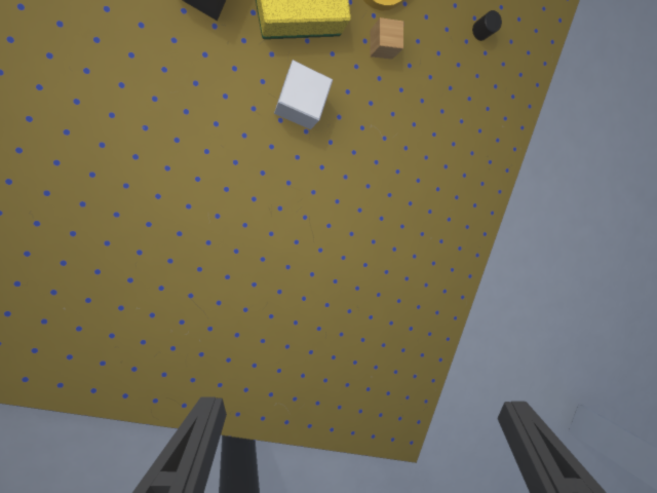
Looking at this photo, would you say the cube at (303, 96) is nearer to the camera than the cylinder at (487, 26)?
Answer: yes
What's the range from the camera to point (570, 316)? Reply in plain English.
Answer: That's 58.0 inches.
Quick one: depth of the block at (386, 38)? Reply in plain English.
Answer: The depth is 14.7 inches.
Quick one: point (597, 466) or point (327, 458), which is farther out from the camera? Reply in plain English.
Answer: Point (597, 466).
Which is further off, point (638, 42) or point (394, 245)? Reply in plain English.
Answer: My answer is point (638, 42).
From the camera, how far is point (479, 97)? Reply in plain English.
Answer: 17.5 inches from the camera.
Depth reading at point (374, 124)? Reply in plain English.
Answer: 16.2 inches or so.
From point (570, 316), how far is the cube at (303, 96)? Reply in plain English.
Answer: I get 64.6 inches.
